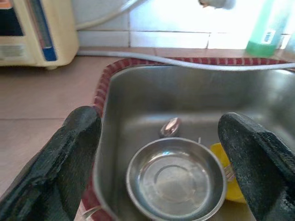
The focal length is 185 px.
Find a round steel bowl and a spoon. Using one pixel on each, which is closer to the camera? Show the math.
Round steel bowl: at (173, 179), depth ~ 33.8 cm
Spoon: at (170, 126), depth ~ 42.2 cm
Depths: 33.8 < 42.2
Closer to the camera: round steel bowl
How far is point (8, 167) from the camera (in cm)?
16.3
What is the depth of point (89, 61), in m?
0.36
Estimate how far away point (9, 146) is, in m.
0.18
